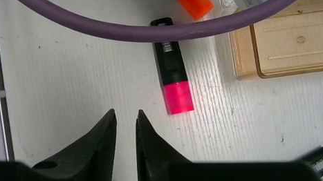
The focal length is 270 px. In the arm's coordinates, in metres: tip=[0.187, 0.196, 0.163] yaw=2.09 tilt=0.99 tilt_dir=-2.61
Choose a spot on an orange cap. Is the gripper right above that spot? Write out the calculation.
Orange cap: at (195, 0)
Going straight down, the gripper lands at: (134, 115)
Error right in the image ≈ 0.062 m
Error up in the image ≈ 0.116 m
Image right, in the arm's axes = (cos(yaw), sin(yaw)) = (cos(2.09), sin(2.09)) = (-0.496, 0.868)
Image up, in the arm's axes = (-sin(yaw), cos(yaw)) = (-0.868, -0.496)
Move = error right * image right + error up * image up = 0.062 * (-0.496, 0.868) + 0.116 * (-0.868, -0.496) = (-0.131, -0.004) m
New position = tip + move = (0.187, 0.196) + (-0.131, -0.004) = (0.056, 0.192) m
Distance to move = sqrt((-0.131)^2 + (-0.004)^2) = 0.131 m
Lined up (within 0.02 m)? 0.131 >= 0.02, so no
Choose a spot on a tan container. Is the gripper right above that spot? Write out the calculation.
Tan container: at (303, 41)
Going straight down, the gripper lands at: (134, 115)
Error right in the image ≈ 0.186 m
Error up in the image ≈ 0.082 m
Image right, in the arm's axes = (cos(yaw), sin(yaw)) = (cos(2.09), sin(2.09)) = (-0.496, 0.868)
Image up, in the arm's axes = (-sin(yaw), cos(yaw)) = (-0.868, -0.496)
Move = error right * image right + error up * image up = 0.186 * (-0.496, 0.868) + 0.082 * (-0.868, -0.496) = (-0.163, 0.121) m
New position = tip + move = (0.187, 0.196) + (-0.163, 0.121) = (0.024, 0.317) m
Distance to move = sqrt((-0.163)^2 + 0.121^2) = 0.203 m
Lined up (within 0.02 m)? 0.203 >= 0.02, so no
